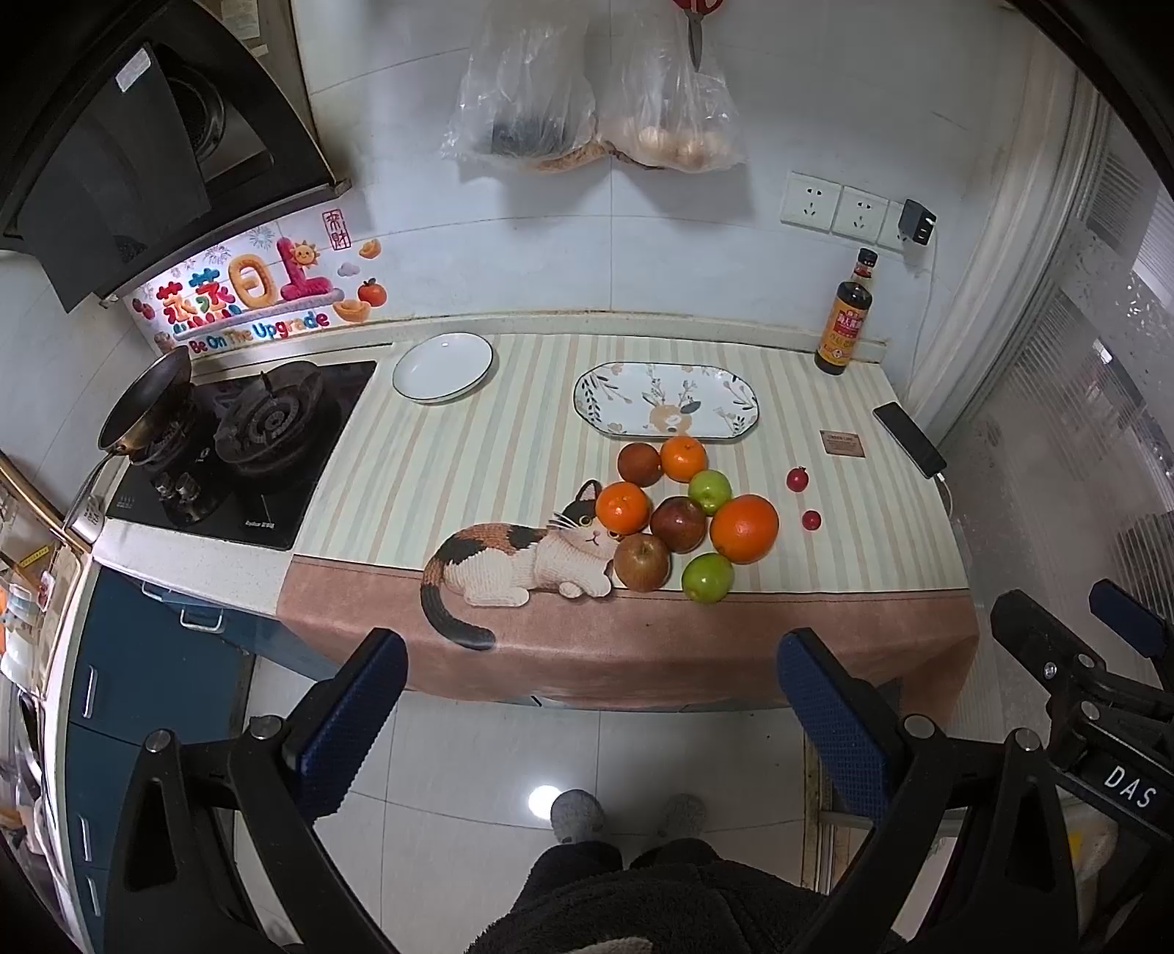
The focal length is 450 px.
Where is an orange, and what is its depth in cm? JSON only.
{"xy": [743, 528], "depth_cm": 48.2}
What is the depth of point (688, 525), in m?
0.50
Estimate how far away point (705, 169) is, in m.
0.43
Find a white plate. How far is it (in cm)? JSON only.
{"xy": [446, 365], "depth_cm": 72.8}
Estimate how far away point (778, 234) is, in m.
0.58
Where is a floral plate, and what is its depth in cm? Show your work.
Position in the image: (625, 398)
Endpoints: (573, 397), (757, 403)
Size in the image = √((757 - 573)² + (403 - 397)²) = 184 px
True size ≈ 27.8 cm
Depth = focal length × true size / size in the image = 450 × 27.8 / 184 = 68.0 cm
